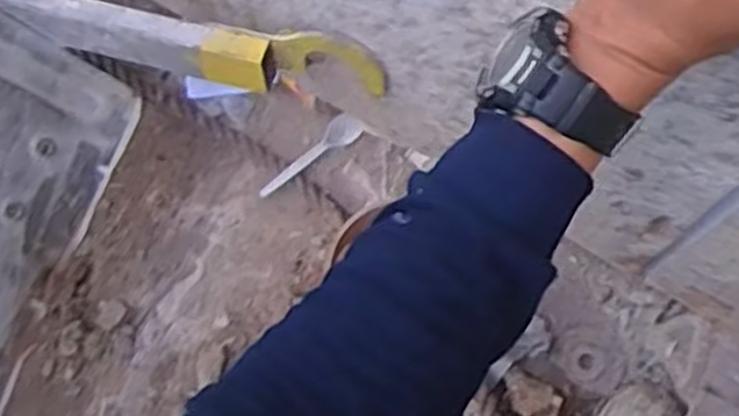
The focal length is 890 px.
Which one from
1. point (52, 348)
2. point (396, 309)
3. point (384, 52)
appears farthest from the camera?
point (52, 348)

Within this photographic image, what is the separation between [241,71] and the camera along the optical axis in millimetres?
725

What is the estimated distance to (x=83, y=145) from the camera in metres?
0.79

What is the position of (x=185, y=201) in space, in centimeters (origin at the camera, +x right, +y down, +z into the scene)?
(-19.4, -0.8, 94.2)

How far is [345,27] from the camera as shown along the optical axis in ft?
2.25

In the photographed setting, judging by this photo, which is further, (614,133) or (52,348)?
(52,348)

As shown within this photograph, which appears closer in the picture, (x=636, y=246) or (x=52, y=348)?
(x=636, y=246)

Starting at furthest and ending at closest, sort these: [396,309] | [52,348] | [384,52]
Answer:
[52,348], [384,52], [396,309]

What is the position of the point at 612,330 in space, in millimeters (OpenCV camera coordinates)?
(244, 122, 898)

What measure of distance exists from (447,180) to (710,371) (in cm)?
50.0

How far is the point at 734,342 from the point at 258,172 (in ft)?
1.61

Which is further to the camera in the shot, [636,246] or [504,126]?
[636,246]

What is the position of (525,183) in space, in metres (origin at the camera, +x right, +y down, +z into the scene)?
(0.068, -0.011, 0.386)

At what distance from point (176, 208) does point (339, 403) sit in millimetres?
606

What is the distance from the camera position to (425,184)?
0.41 m

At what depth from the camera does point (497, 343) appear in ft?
1.33

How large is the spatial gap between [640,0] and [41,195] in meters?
0.57

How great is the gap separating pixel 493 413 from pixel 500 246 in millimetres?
497

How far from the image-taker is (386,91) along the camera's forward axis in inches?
29.48

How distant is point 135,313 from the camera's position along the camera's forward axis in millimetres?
896

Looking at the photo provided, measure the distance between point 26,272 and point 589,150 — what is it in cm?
53.9

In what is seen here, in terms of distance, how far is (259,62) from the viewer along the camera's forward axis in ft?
2.35

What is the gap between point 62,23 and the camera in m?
0.74
